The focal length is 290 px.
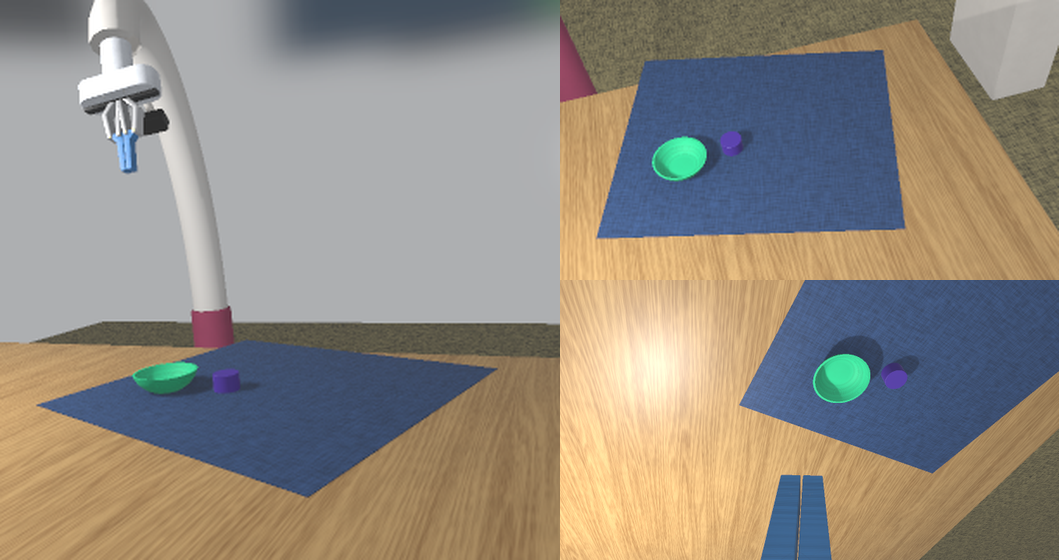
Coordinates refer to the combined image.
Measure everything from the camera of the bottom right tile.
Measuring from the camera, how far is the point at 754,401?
468 mm

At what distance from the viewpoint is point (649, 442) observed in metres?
0.50

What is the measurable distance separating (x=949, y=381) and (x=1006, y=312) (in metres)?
0.12

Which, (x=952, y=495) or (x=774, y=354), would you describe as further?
(x=952, y=495)

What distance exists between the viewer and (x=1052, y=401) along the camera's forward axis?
0.54m

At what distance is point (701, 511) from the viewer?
2.142ft

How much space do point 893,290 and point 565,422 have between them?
1.704ft

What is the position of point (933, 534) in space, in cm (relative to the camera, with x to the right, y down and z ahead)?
(35.9, 33.2, 85.2)

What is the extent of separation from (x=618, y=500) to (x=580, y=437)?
179 millimetres

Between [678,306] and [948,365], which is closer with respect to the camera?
[678,306]

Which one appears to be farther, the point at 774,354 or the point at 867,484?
the point at 867,484

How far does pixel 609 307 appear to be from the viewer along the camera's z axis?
0.35 metres

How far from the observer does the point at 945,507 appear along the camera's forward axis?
75.8 cm

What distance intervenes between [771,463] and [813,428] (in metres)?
0.12

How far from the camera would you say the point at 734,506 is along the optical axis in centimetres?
65.5

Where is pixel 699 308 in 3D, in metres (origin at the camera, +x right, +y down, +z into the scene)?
(-0.137, -0.139, 0.366)

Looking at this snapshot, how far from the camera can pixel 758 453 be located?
0.55m
